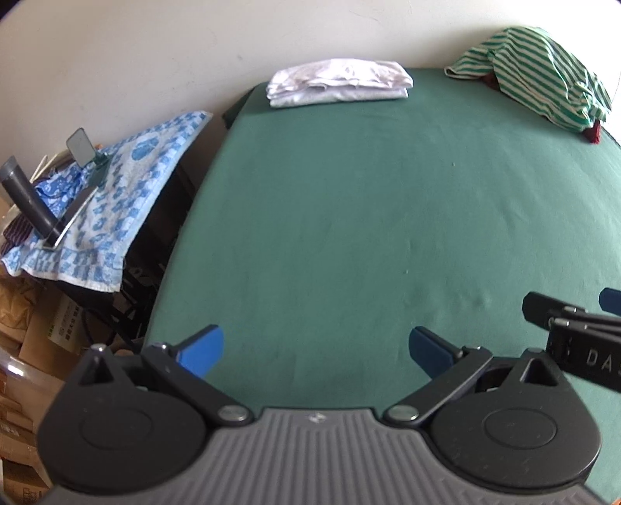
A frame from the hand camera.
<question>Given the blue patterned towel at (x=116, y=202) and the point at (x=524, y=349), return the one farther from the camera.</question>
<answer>My answer is the blue patterned towel at (x=116, y=202).</answer>
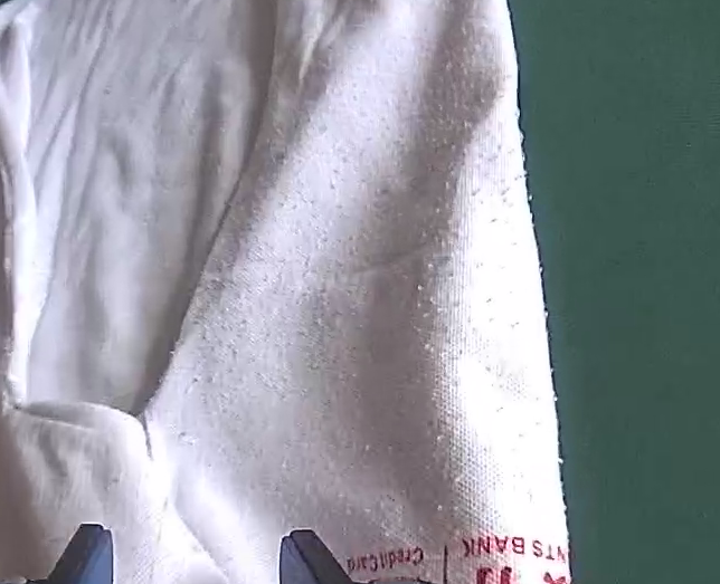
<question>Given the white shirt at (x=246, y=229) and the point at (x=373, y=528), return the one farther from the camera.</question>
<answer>My answer is the white shirt at (x=246, y=229).</answer>
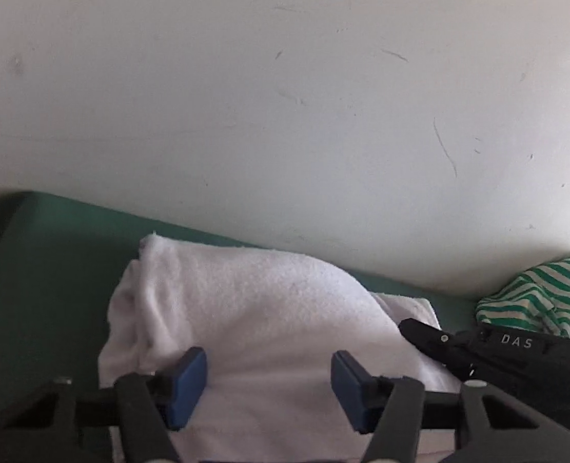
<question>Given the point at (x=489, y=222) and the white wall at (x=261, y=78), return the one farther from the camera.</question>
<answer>My answer is the point at (x=489, y=222).</answer>
